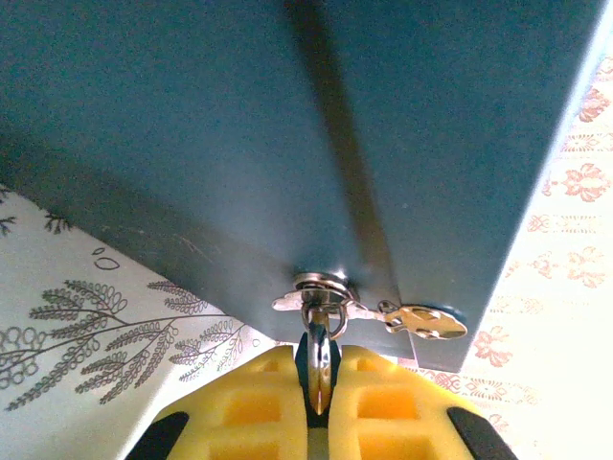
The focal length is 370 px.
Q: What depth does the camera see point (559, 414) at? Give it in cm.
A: Depth: 57 cm.
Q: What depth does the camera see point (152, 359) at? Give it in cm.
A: Depth: 9 cm.
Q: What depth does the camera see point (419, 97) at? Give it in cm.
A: Depth: 4 cm.
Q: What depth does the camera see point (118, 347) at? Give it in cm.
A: Depth: 8 cm.
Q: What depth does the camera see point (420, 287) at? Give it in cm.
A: Depth: 8 cm.
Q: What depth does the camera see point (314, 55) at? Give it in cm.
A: Depth: 4 cm.
